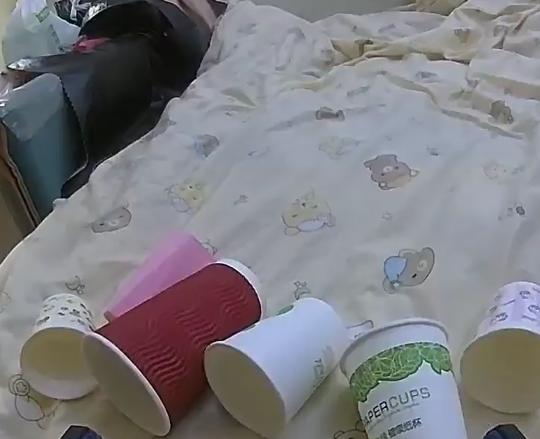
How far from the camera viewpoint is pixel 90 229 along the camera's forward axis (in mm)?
488

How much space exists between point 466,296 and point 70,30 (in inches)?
49.23

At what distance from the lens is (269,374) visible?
0.244 m

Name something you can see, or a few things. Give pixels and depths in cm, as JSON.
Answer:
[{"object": "small pale-lilac patterned paper cup", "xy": [518, 351], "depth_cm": 23.6}, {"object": "plain white paper cup", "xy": [277, 365], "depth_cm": 25.1}, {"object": "ribbed dark-red paper cup", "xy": [177, 347], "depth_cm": 28.5}, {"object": "small spotted white paper cup", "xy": [58, 345], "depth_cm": 31.4}, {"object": "cream cartoon-print duvet", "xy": [458, 193], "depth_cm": 45.9}]

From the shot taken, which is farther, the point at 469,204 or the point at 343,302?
the point at 469,204

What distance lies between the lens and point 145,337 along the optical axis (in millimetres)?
277

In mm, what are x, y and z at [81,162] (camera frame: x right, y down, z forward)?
(-304, -102, 698)

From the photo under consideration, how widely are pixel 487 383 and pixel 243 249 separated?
0.894ft

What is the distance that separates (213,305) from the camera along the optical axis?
0.319 meters

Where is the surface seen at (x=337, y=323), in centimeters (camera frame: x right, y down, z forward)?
(4.6, 7.0, 30.2)

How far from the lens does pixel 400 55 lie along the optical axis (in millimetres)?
1048

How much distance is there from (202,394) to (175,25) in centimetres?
107.3

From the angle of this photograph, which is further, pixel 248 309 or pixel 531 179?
pixel 531 179

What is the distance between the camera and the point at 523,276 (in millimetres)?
336

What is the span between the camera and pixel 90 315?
1.205ft

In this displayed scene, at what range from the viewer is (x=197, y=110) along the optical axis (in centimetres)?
77.6

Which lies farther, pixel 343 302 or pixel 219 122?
pixel 219 122

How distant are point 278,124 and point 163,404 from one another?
0.508 meters
